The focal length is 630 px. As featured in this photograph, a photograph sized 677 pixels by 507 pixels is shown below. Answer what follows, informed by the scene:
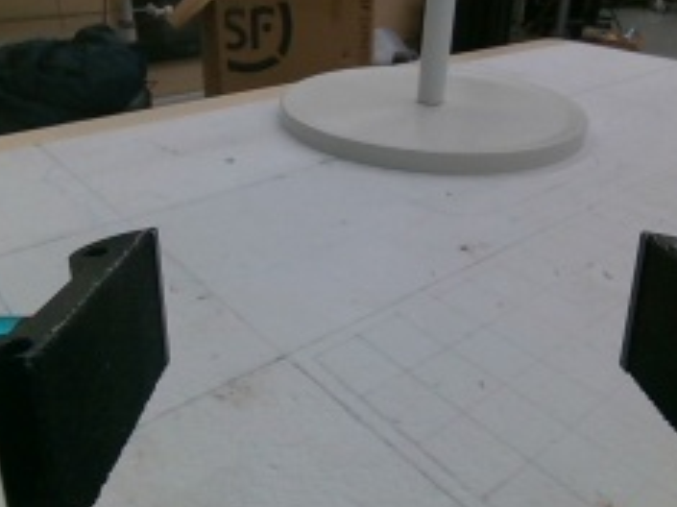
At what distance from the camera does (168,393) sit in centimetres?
19.6

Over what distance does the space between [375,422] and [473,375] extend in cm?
4.0

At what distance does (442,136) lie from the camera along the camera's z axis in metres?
0.377

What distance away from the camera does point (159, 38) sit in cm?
217.4

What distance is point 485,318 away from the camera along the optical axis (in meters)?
0.235

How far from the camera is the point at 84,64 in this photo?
1.099 m

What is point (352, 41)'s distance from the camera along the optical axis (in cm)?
205.4

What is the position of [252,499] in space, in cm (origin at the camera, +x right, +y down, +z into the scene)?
(-2.2, 6.3, 16.2)

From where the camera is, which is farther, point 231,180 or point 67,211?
point 231,180

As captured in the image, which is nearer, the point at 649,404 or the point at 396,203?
the point at 649,404

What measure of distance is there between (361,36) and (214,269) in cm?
194.6

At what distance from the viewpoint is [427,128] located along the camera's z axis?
39.1 centimetres

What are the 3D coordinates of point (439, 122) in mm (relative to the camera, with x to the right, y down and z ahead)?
(65, -85, 404)

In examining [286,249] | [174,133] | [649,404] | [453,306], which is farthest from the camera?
[174,133]

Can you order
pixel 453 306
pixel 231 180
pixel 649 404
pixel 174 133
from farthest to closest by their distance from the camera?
pixel 174 133, pixel 231 180, pixel 453 306, pixel 649 404

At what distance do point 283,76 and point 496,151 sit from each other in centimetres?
174.0

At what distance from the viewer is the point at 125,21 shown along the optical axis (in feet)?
6.162

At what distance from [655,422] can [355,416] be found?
9.0 cm

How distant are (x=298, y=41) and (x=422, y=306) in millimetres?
1870

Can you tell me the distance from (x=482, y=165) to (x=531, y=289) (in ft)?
0.401

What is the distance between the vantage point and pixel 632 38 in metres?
3.106

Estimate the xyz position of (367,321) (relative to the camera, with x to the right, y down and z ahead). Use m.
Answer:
(0.011, 0.025, 0.232)

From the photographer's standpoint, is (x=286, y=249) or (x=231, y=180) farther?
(x=231, y=180)
